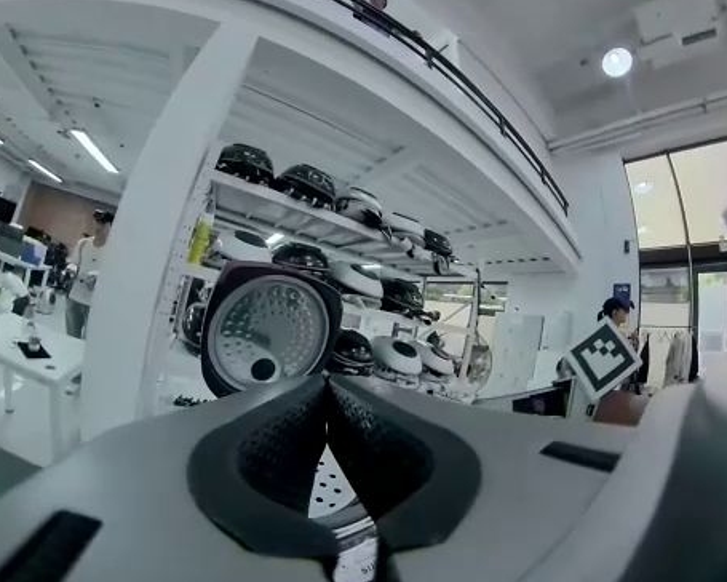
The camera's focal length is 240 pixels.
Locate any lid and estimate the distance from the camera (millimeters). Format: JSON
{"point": [270, 331], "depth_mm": 427}
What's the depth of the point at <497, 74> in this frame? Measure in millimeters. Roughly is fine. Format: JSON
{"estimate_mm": 2728}
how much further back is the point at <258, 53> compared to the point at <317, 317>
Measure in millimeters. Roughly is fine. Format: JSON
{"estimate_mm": 388}
